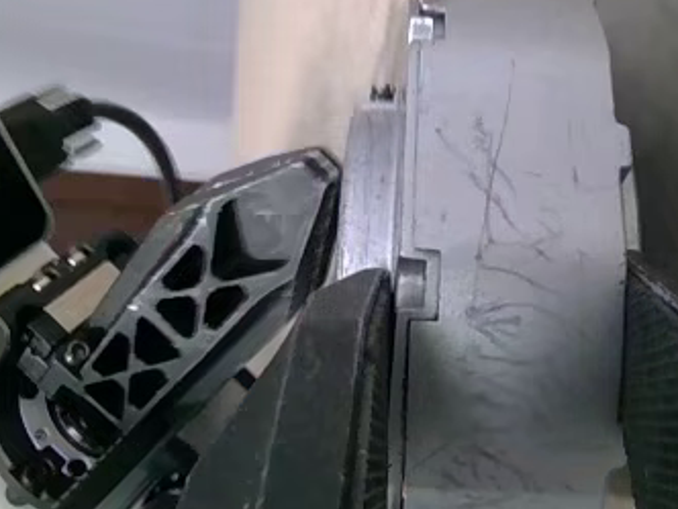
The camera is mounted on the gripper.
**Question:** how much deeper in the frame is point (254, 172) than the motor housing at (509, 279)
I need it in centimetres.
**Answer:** 5.6 cm

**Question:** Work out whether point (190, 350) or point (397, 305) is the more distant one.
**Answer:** point (190, 350)

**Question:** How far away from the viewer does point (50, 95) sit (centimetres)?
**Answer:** 22.3 cm

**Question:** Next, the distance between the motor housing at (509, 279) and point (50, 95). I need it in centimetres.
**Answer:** 17.1 cm

